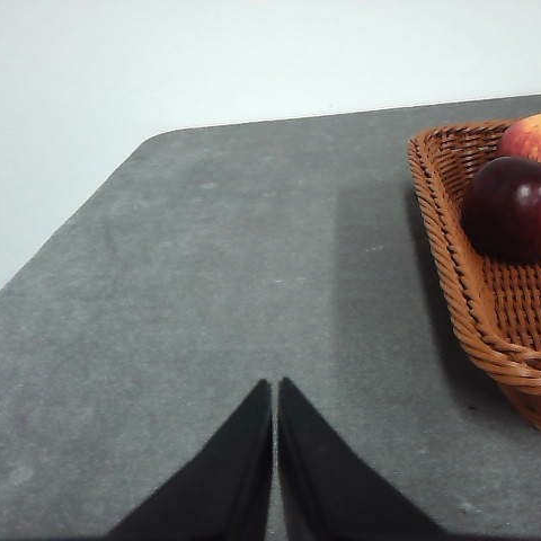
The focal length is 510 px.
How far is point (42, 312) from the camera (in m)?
0.385
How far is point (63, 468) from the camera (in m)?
0.261
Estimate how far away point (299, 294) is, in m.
0.362
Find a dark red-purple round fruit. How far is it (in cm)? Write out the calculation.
Pixel: (516, 205)
Endpoints: (504, 260), (529, 159)
Size in the image = sqrt((529 - 504)^2 + (260 - 159)^2) = 104 px
Real size ≈ 6.5 cm
Depth = focal length * real size / size in the image = 510 * 6.5 / 104 = 31.9 cm
